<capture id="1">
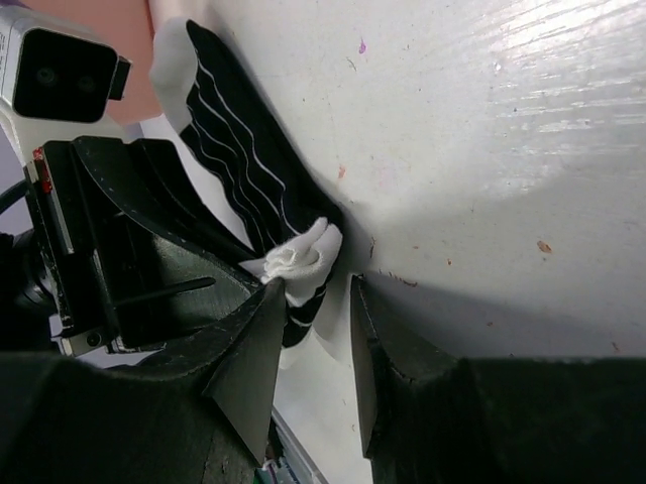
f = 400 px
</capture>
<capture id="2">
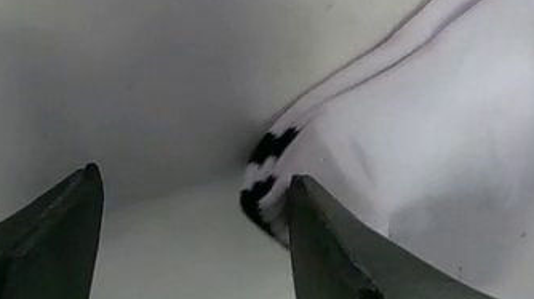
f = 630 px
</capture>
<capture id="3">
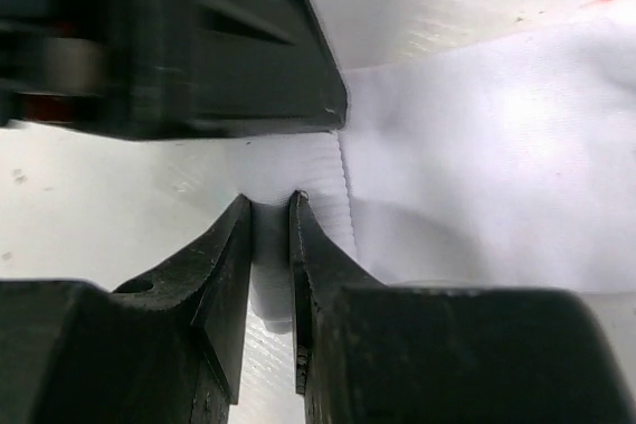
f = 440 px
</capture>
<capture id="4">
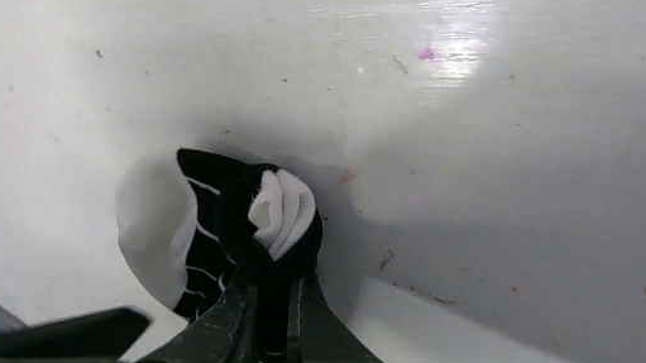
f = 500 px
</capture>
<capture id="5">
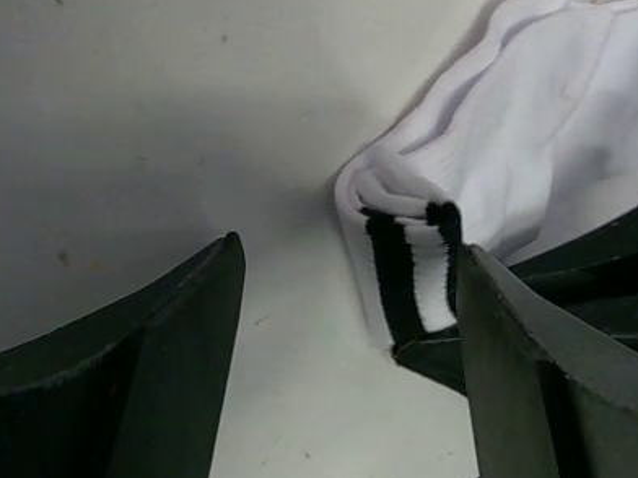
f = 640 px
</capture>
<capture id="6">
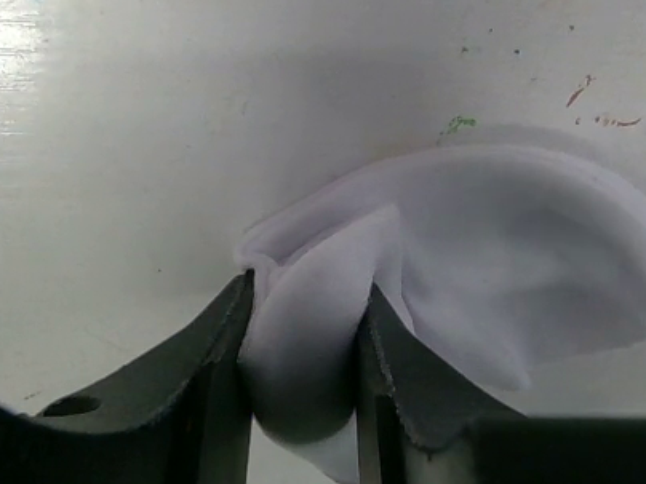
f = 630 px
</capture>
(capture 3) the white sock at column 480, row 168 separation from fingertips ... 0.073 m
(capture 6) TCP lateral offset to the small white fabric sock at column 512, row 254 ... Right 0.054 m
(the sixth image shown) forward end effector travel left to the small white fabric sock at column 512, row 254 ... 0.020 m
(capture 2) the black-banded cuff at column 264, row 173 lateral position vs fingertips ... Right 0.018 m
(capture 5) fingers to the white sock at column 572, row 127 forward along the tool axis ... 0.103 m
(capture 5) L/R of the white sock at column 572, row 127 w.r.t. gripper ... Right
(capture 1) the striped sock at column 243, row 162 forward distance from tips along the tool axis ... 0.059 m
